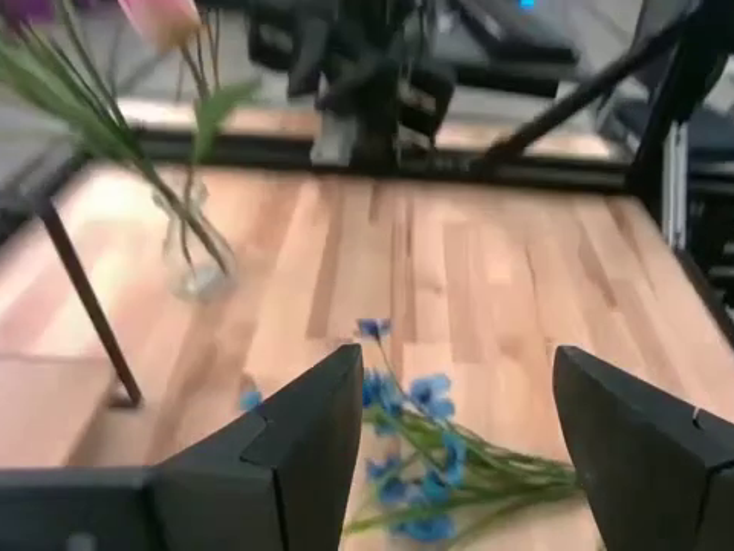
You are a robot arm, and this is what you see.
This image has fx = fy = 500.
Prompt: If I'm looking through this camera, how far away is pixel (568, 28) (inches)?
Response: 33.8 inches

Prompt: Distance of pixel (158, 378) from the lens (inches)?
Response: 17.2 inches

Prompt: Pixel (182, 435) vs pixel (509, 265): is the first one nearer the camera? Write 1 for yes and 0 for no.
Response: 1

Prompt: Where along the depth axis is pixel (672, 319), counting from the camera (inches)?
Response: 18.8 inches

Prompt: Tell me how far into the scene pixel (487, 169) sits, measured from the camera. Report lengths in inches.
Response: 25.9 inches

